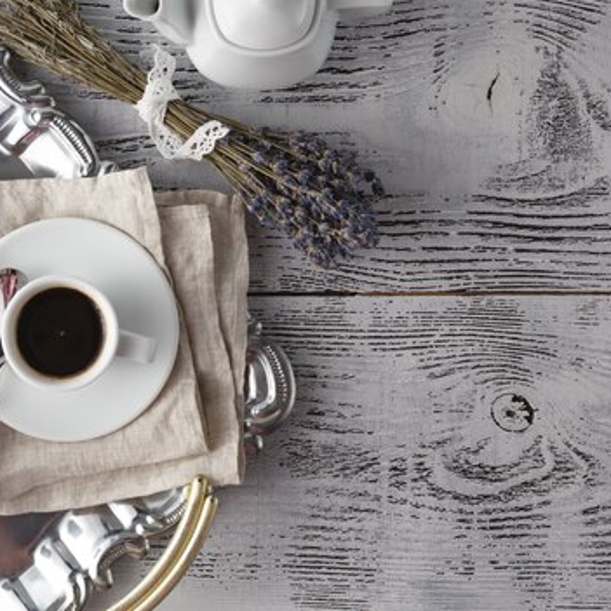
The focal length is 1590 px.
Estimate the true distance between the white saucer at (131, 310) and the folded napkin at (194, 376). 52mm.
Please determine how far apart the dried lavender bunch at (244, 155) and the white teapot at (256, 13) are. 95mm.
